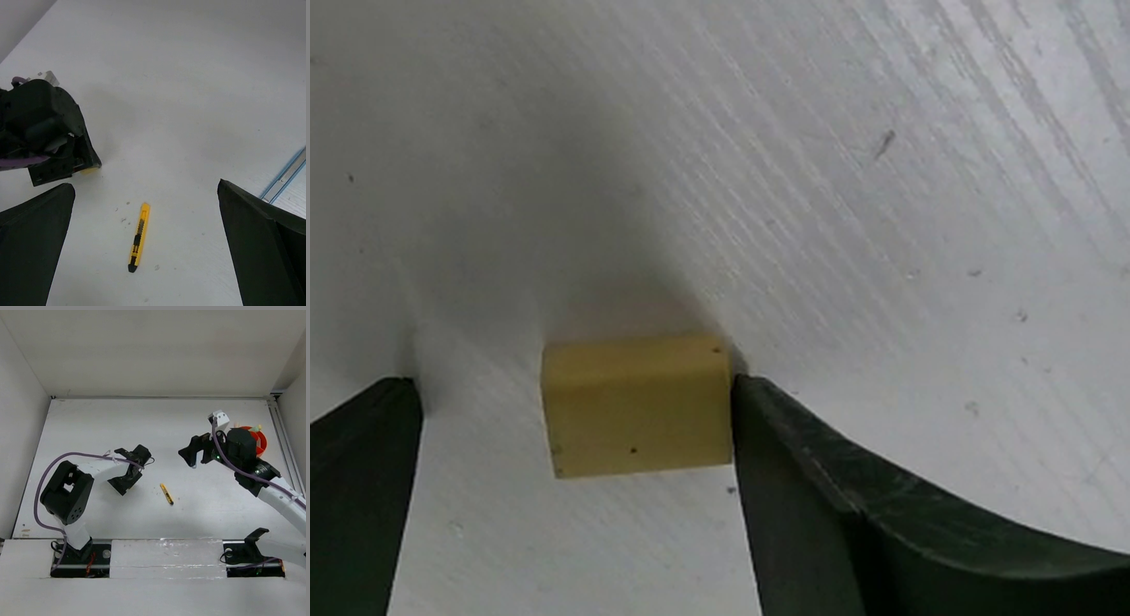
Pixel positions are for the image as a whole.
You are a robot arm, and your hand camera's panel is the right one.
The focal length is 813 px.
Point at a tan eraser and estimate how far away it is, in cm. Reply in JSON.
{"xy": [637, 404], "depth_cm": 13.8}
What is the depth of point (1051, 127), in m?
0.129
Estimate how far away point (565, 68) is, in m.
0.124
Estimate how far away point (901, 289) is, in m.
0.142
